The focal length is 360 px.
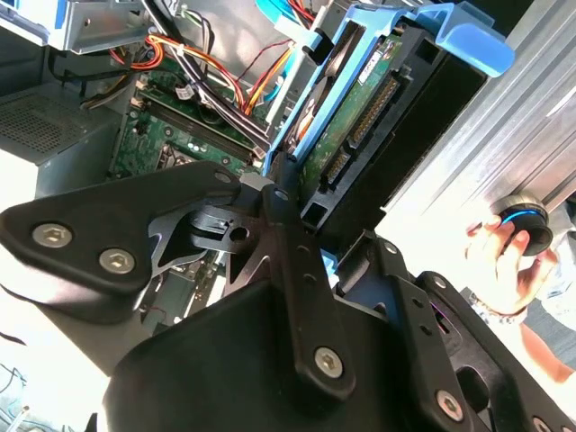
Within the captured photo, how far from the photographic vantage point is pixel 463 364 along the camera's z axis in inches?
3.91

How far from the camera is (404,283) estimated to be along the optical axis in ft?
0.329

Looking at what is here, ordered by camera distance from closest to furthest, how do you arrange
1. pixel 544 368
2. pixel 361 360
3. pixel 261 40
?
1. pixel 361 360
2. pixel 261 40
3. pixel 544 368

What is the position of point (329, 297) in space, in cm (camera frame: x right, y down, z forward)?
(1.0, 1.9, 8.1)

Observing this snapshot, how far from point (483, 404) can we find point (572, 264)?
2.624 ft

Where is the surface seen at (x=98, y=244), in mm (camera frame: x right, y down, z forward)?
(-38, 6, 71)

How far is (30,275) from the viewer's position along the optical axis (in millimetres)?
63

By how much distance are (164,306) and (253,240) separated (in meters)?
0.350

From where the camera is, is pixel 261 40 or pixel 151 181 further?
pixel 261 40

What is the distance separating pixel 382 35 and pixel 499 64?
0.041 metres

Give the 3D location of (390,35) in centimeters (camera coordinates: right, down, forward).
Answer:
(3.4, -5.9, 11.6)

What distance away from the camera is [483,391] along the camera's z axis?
91 millimetres

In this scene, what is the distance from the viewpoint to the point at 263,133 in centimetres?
33.8

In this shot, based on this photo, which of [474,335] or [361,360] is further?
[474,335]

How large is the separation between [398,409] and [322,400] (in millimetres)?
20

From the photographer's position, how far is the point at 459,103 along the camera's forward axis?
105 mm

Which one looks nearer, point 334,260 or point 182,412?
point 182,412

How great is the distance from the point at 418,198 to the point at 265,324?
42.3 centimetres

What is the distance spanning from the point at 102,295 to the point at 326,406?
0.045 metres

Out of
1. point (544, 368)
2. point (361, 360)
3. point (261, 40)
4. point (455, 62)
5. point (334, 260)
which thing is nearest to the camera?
point (361, 360)

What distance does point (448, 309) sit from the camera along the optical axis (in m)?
0.108

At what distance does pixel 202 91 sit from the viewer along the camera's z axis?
0.347 m

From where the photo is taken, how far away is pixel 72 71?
0.403 meters
